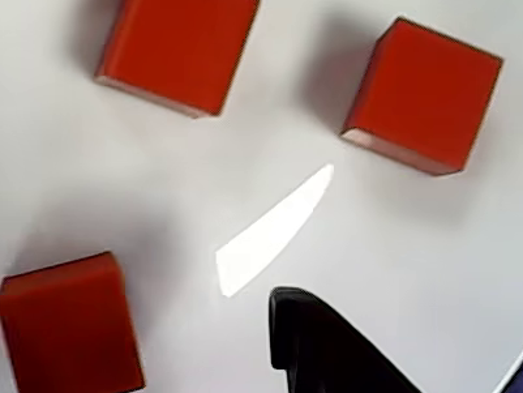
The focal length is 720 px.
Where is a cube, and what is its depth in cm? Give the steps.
Location: (65, 319)
Endpoints: (7, 350), (129, 320)
Size in the image = √((129 − 7)² + (350 − 320)²) = 126 px
Physical size ≈ 2.2 cm
Depth = focal length × physical size ÷ size in the image = 720 × 2.2 ÷ 126 = 12.6 cm
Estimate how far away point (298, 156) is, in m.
0.147
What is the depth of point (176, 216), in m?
0.143
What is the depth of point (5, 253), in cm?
13.7
